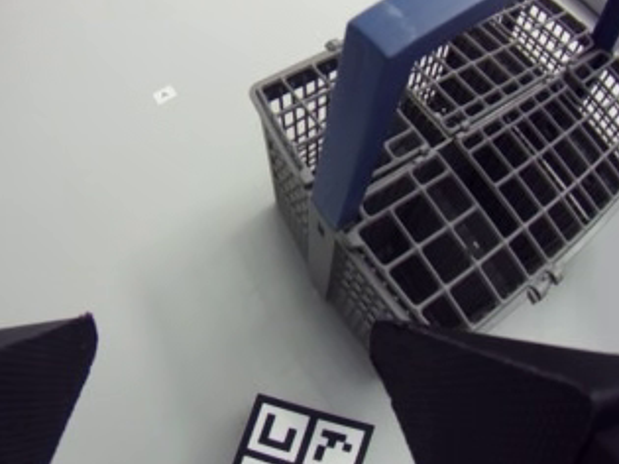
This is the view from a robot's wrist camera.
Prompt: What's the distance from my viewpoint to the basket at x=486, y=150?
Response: 19.2 centimetres

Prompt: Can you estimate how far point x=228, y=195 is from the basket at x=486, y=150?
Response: 18.7 centimetres

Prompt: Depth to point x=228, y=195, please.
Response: 31.6 centimetres

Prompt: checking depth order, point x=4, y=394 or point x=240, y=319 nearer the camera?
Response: Point x=4, y=394

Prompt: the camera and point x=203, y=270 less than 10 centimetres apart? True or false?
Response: False

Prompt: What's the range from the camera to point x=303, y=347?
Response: 27.5 centimetres

